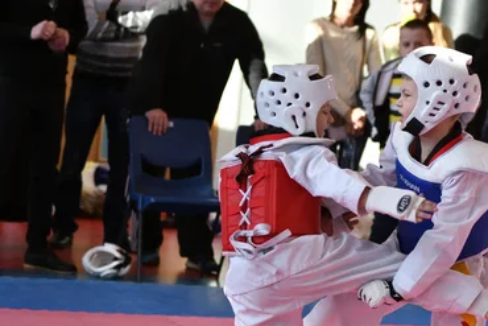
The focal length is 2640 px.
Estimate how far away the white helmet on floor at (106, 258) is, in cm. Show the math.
Edges: (81, 260), (131, 260)
Physical size ≈ 30.4 cm
Size in the image = 131 - 81 = 50 px
Distance = focal length * physical size / size in the image = 2640 * 30.4 / 50 = 1605.1 cm
